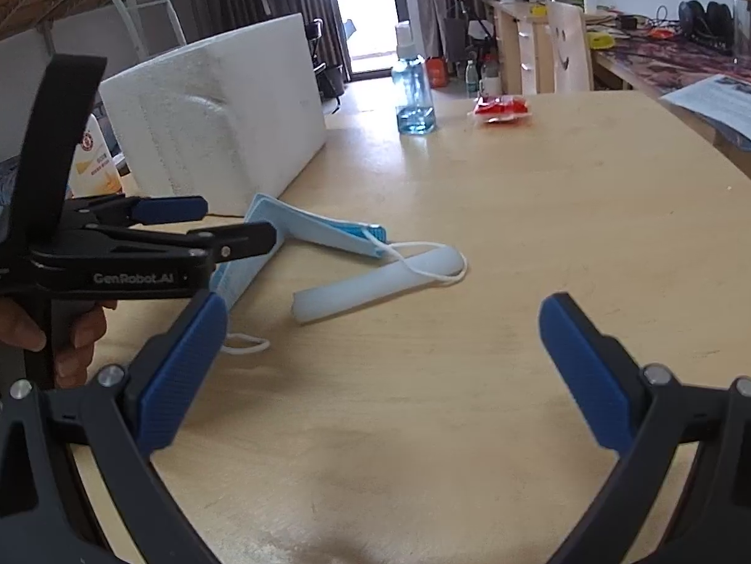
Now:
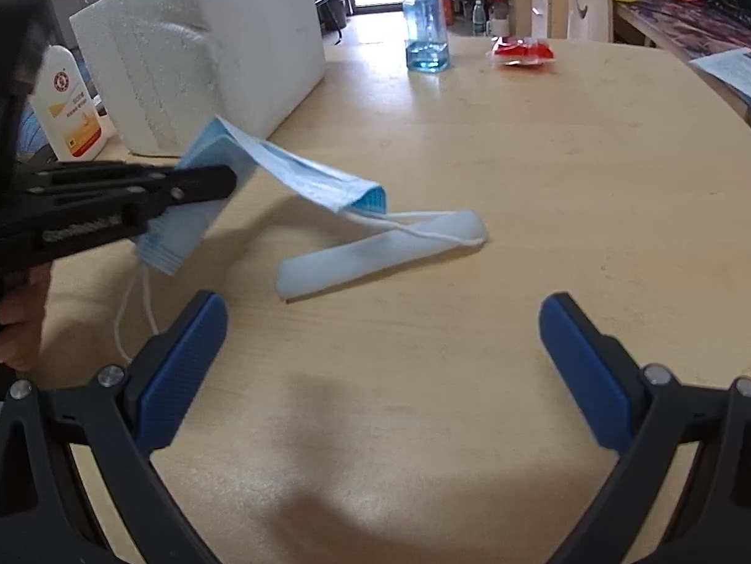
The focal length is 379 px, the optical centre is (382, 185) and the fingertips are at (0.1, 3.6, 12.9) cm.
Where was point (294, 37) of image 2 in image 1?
[298, 109]
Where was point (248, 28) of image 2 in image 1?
[260, 101]
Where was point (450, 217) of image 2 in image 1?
[437, 256]
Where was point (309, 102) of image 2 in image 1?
[313, 166]
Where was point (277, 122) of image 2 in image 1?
[286, 184]
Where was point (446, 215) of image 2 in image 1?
[434, 252]
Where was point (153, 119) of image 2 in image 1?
[176, 180]
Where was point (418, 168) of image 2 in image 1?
[409, 217]
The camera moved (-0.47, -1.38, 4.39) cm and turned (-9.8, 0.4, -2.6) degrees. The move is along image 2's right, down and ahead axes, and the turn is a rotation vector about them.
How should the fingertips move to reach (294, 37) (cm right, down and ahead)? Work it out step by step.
Same point in image 1: (298, 109)
Lens distortion: small
Without the rotation = (298, 109) rotated by (9.8, -0.4, 2.6) degrees = (296, 34)
Parallax in y = 34 - 37 = -3 px, too small to triangulate
Depth by eye ≈ 32.1 cm
Right of the camera ≈ -8.1 cm
Down from the camera ≈ -13.5 cm
Offset = (right, down, depth) - fingertips = (-8.1, -13.5, 32.1) - (0.1, 3.6, 12.9) = (-8.2, -17.1, 19.2) cm
Would the fingertips close on that exact spot? no
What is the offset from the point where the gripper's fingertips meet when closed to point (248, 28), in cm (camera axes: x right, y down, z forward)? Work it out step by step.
Same point in image 1: (260, 101)
Lens distortion: too large to triangulate
Depth by eye ≈ 25.9 cm
Right of the camera ≈ -10.2 cm
Down from the camera ≈ -12.1 cm
Offset = (right, down, depth) - fingertips = (-10.2, -12.1, 25.9) - (0.1, 3.6, 12.9) = (-10.3, -15.7, 13.0) cm
Would the fingertips close on that exact spot? no
